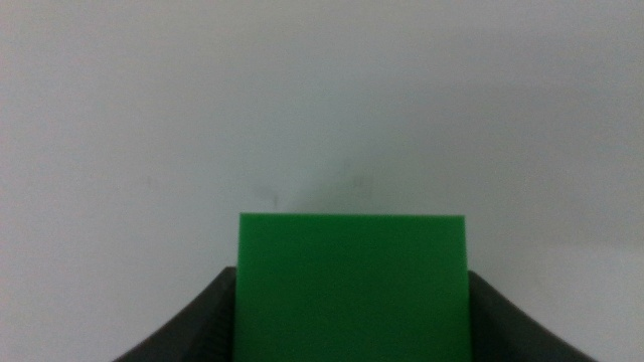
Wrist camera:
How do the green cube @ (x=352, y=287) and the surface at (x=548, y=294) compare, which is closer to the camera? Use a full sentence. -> In the comparison between the green cube @ (x=352, y=287) and the surface at (x=548, y=294), the closer to the camera is the green cube @ (x=352, y=287).
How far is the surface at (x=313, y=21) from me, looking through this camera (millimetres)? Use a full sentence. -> The range from the camera to the surface at (x=313, y=21) is 166 mm.
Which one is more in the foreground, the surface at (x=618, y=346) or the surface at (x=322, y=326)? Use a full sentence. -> Checking the surface at (x=618, y=346) against the surface at (x=322, y=326), the one with less depth is the surface at (x=322, y=326).
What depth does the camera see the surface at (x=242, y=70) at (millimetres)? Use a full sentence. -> The surface at (x=242, y=70) lies at roughly 162 mm from the camera.
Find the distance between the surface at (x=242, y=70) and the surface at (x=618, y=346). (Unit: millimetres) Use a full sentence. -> The Euclidean distance from the surface at (x=242, y=70) to the surface at (x=618, y=346) measures 152 mm.
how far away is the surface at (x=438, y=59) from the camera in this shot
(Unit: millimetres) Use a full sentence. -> The camera is separated from the surface at (x=438, y=59) by 160 mm.
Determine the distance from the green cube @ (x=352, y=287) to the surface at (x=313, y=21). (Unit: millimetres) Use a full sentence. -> Measured in 3D, the distance from the green cube @ (x=352, y=287) to the surface at (x=313, y=21) is 106 mm.
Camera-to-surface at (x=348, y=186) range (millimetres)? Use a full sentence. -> The surface at (x=348, y=186) has a depth from the camera of 152 mm.
